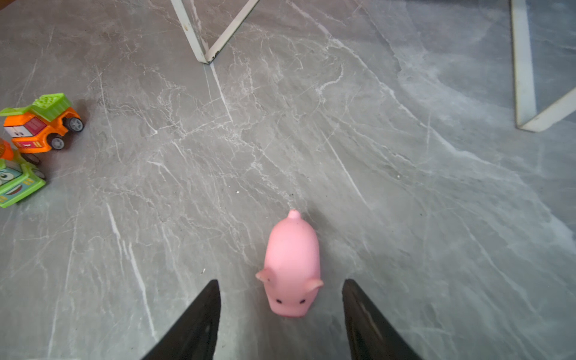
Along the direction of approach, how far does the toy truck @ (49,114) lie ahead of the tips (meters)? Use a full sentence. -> Along the gripper's pointing direction, the toy truck @ (49,114) lies ahead of the fingertips by 0.11 m.
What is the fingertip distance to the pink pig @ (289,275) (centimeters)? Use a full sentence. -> The pink pig @ (289,275) sits 1 cm from the gripper's fingertips.
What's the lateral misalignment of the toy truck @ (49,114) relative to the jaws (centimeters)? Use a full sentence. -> Lining my fingers up with the toy truck @ (49,114) takes a sideways move of 19 cm left.
